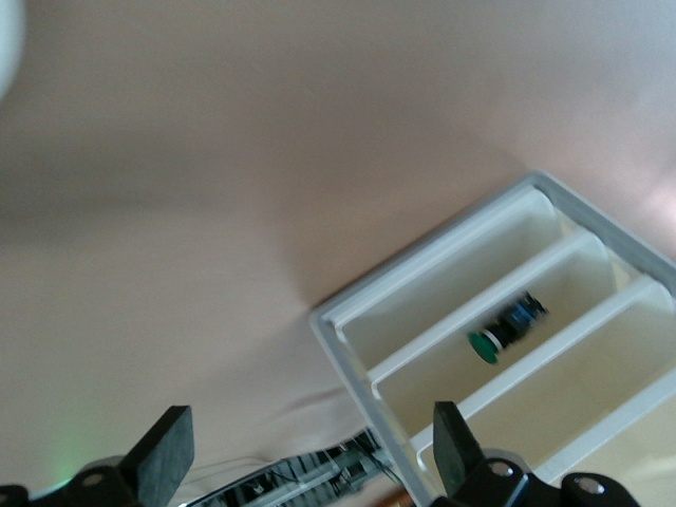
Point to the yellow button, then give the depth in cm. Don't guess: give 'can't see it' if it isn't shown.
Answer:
can't see it
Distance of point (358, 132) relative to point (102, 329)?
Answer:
24 cm.
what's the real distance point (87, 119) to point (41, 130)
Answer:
2 cm.
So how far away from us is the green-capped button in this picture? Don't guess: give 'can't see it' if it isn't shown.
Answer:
40 cm.
